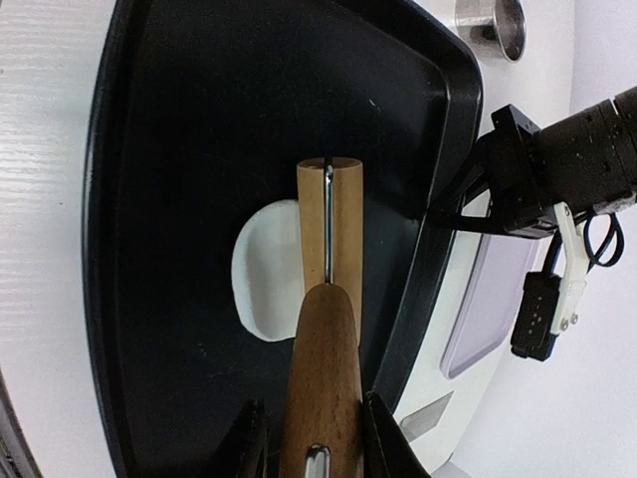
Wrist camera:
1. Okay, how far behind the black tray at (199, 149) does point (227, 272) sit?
Point (227, 272) sits 2.7 centimetres further back.
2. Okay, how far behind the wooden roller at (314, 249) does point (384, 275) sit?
Point (384, 275) sits 9.6 centimetres further back.
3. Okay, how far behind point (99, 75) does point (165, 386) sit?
Point (165, 386) sits 6.3 centimetres further back.
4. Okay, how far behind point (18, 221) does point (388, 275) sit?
Point (388, 275) sits 14.9 centimetres further back.
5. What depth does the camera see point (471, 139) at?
Around 23.2 centimetres.
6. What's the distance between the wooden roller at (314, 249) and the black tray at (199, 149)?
Straight line: 6.8 centimetres.
